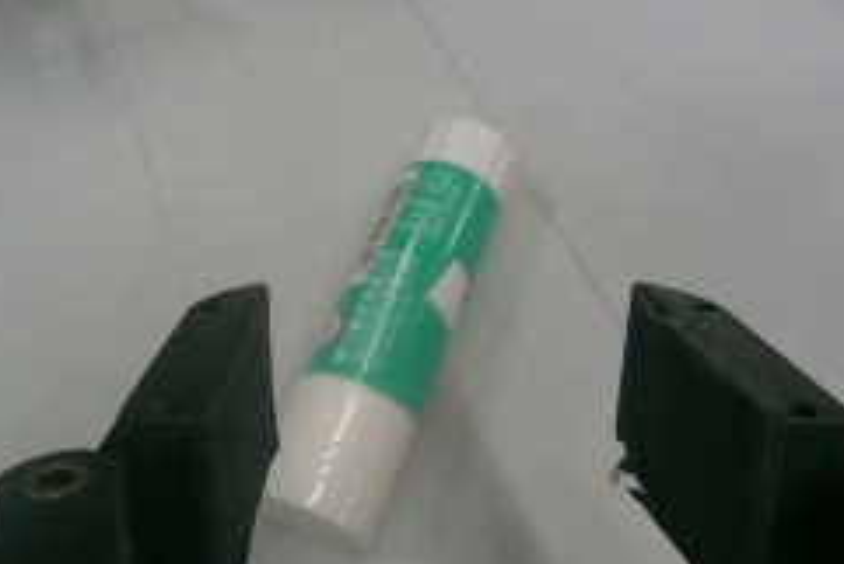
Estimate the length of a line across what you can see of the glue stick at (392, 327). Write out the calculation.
Actual size ~ 2.3 cm
Edge pixels: (338, 306), (442, 347)
Apparent size = sqrt((442 - 338)**2 + (347 - 306)**2) = 112 px
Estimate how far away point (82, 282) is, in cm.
19.6
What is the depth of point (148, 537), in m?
0.07
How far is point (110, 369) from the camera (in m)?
0.18
